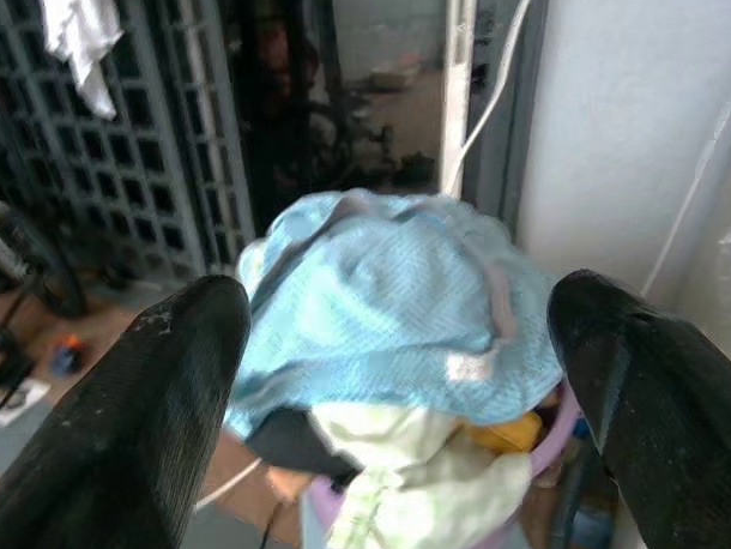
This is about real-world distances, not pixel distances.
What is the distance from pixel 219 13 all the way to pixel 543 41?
66.1cm

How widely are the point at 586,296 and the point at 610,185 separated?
867 millimetres

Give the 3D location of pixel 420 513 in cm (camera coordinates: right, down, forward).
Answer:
(3.3, 14.4, 28.9)

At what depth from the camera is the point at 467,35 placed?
856mm

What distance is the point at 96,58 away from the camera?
1.183 meters

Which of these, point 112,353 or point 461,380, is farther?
point 461,380

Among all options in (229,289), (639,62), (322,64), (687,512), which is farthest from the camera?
(322,64)

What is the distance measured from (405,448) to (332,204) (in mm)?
226

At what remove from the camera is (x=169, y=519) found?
0.068m

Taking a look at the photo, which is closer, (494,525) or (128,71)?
(494,525)

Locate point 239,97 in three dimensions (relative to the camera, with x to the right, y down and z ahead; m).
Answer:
(-0.294, -0.410, 1.120)

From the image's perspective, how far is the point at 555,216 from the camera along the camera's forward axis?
2.994ft

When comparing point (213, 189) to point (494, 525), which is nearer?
point (494, 525)

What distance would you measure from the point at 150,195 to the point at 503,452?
1.281 m

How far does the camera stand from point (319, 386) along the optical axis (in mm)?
309

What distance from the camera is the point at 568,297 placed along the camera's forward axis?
95mm

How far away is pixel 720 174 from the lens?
750mm

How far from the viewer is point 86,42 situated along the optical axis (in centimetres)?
115.4

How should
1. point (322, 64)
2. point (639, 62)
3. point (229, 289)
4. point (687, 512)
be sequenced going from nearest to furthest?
point (687, 512)
point (229, 289)
point (639, 62)
point (322, 64)

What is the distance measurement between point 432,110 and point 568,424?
2.681ft

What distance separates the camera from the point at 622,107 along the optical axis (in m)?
0.782

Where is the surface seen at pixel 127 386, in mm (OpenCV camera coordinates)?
(-31, 15, 63)

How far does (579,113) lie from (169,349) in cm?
89.3
